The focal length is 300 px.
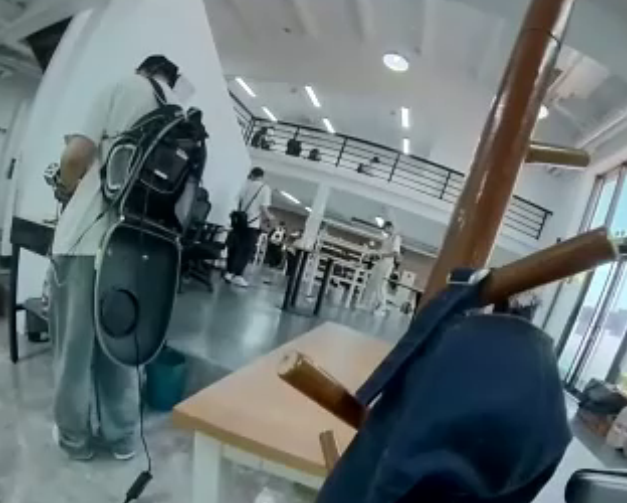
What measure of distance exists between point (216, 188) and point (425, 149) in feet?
14.564

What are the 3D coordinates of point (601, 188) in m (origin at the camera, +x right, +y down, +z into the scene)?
(4.930, -1.619, 4.132)

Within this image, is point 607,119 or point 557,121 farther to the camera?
point 557,121

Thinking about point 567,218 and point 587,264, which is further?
point 567,218

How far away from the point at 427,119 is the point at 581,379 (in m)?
5.902

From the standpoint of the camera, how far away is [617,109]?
3.350 m

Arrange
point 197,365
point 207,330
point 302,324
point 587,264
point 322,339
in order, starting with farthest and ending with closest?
point 302,324
point 207,330
point 197,365
point 322,339
point 587,264

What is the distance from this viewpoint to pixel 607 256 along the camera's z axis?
0.093 m

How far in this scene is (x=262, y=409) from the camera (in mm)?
527

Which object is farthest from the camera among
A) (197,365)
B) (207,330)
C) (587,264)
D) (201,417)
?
(207,330)

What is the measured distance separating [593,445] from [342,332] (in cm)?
305.0

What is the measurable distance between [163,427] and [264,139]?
7.057 metres

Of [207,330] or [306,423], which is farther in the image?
[207,330]

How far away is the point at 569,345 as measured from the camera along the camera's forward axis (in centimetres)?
354.8

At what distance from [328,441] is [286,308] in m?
3.419

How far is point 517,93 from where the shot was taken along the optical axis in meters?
0.164

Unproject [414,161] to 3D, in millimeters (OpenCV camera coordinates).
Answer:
(2135, -2086, 6797)

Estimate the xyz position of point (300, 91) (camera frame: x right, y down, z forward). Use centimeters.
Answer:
(-42.6, -365.1, 728.8)

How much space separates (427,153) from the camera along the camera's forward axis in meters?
6.703

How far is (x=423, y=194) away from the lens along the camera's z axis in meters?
6.371

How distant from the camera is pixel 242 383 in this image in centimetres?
61.3

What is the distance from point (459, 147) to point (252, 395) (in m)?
6.904

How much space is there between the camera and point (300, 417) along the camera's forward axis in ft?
1.707
